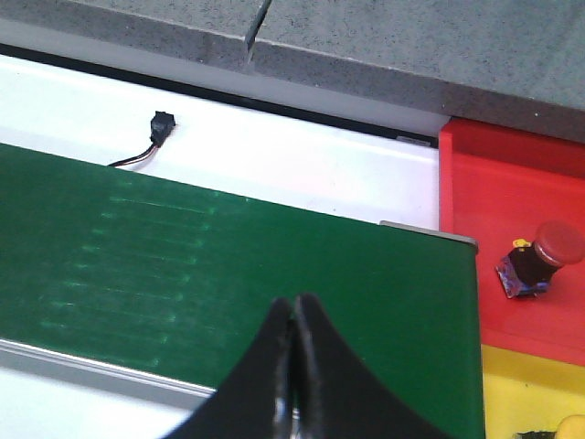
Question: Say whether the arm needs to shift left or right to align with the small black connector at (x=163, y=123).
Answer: It's left for the small black connector at (x=163, y=123).

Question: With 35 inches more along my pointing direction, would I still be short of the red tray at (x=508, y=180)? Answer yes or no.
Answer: No

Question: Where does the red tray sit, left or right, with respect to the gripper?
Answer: It's right for the red tray.

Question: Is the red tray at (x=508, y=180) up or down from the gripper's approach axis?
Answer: The gripper should go down.

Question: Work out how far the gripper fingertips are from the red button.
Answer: Close to 12.3 inches.

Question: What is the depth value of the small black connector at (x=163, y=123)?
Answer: 18.9 inches.

